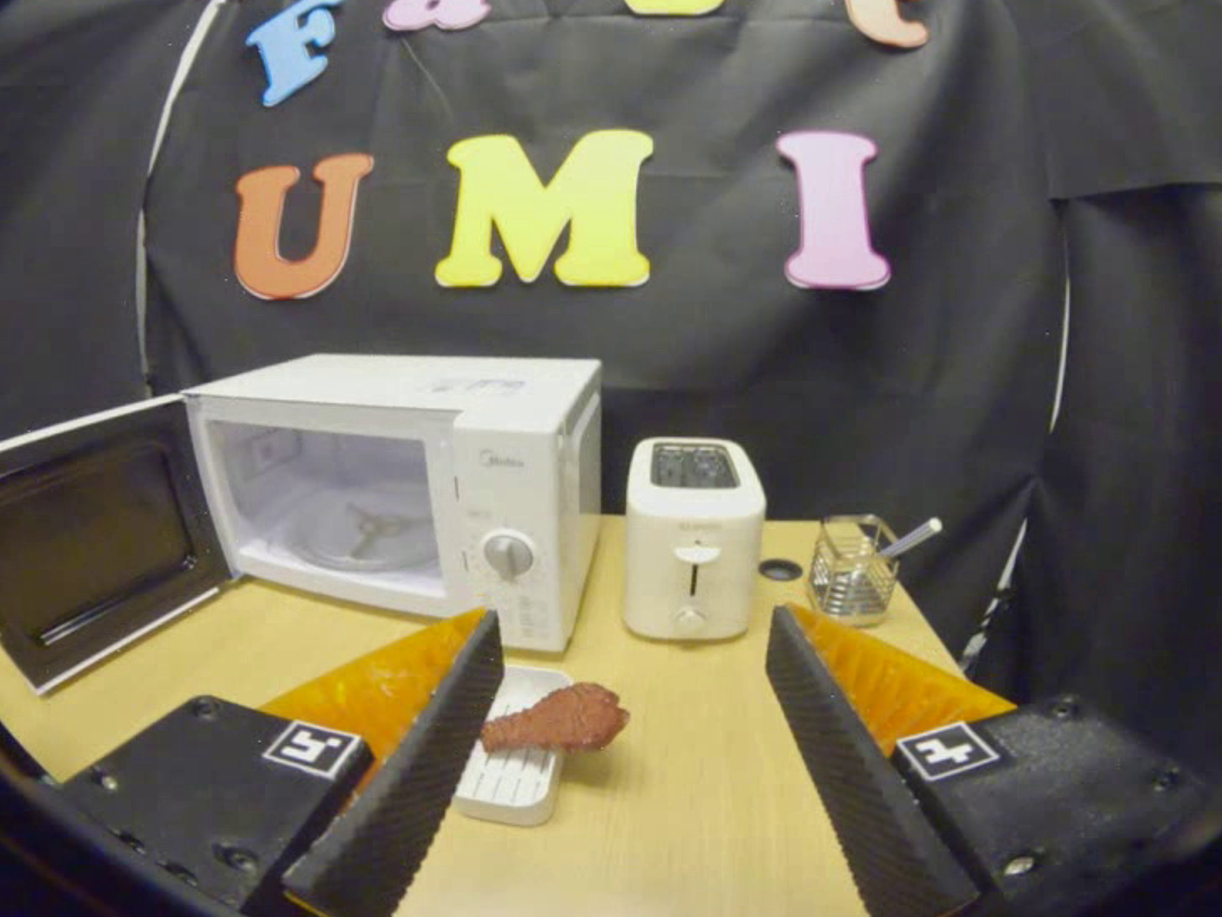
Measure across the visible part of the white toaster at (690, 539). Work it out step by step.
Actual span ≈ 12.1 cm
Endpoints: (625, 538), (761, 542)
Span in pixels = √((761 - 625)² + (542 - 538)²) = 136 px
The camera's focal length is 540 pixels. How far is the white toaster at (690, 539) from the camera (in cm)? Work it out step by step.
Distance from the camera = focal length · actual span / span in pixels = 540 · 12.1 / 136 = 48.0 cm
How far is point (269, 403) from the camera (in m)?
0.432
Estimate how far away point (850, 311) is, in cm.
77.8
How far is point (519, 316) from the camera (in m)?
0.847
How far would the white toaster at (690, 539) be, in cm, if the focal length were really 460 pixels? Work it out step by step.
Distance from the camera = focal length · actual span / span in pixels = 460 · 12.1 / 136 = 40.9 cm
